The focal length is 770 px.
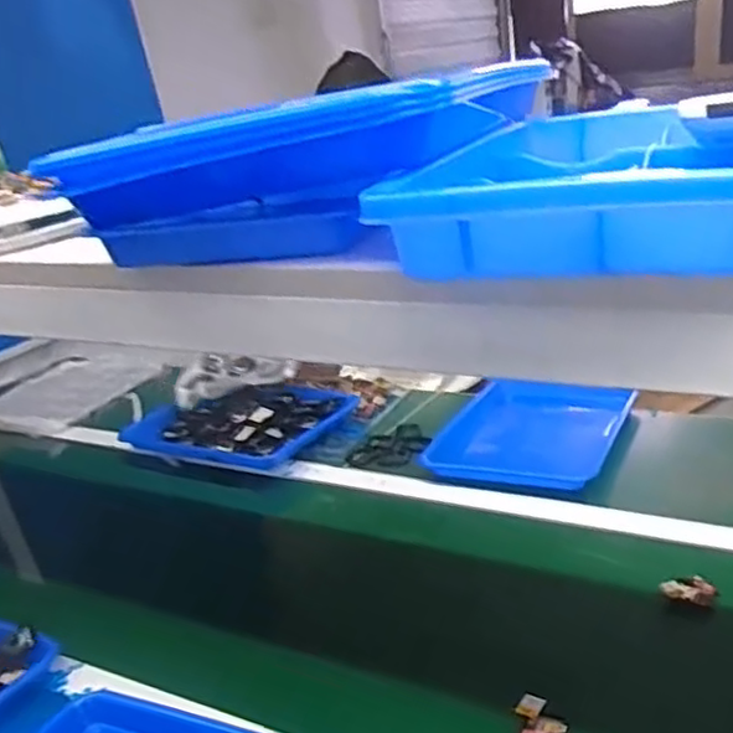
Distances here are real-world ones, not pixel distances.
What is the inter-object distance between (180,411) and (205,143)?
91.1 cm

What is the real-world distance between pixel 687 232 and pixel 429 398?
3.206ft

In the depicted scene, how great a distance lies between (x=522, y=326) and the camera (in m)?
0.362

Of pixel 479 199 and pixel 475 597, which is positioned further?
pixel 475 597

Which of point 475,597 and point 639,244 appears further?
point 475,597

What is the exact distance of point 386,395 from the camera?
4.260 feet

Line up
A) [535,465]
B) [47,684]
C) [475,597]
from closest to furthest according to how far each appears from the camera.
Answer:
1. [47,684]
2. [535,465]
3. [475,597]

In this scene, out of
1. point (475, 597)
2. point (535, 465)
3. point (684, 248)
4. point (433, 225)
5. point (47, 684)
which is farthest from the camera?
point (475, 597)

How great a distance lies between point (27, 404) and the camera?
4.947ft

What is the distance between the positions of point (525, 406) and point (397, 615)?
61.3cm

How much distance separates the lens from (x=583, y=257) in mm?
343

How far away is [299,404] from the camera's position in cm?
123.6

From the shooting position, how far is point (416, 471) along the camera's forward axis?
1.035 m

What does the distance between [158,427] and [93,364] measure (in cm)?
56.0

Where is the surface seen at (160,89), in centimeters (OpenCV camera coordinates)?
(-57.9, -78.2, 250.2)

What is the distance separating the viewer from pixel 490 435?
111.3cm

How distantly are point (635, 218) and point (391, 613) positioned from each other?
1394mm

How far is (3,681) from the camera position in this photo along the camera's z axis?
30.55 inches

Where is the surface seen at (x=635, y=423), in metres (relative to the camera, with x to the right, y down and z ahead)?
(0.398, 0.083, 1.106)

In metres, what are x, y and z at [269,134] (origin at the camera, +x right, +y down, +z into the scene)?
(-0.044, -0.109, 0.405)

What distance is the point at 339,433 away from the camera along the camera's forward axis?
1.191 meters

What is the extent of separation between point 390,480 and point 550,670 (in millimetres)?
581
